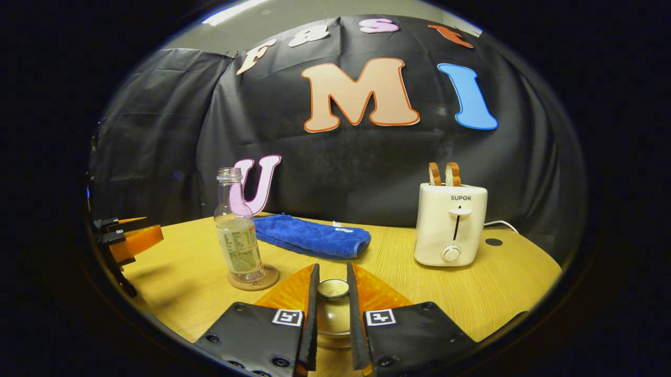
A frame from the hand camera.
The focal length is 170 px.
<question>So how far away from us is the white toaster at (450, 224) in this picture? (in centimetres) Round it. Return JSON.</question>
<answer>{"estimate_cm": 25}</answer>
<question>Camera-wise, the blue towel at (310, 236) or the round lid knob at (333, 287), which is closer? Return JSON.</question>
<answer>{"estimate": "round lid knob"}</answer>
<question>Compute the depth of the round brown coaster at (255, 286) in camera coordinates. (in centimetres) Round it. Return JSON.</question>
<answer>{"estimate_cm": 21}</answer>
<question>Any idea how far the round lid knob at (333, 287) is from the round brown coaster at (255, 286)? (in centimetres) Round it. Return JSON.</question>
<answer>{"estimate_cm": 18}</answer>
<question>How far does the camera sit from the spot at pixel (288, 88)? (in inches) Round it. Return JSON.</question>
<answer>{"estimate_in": 23}</answer>
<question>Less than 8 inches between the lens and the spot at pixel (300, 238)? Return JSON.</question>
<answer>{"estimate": false}</answer>
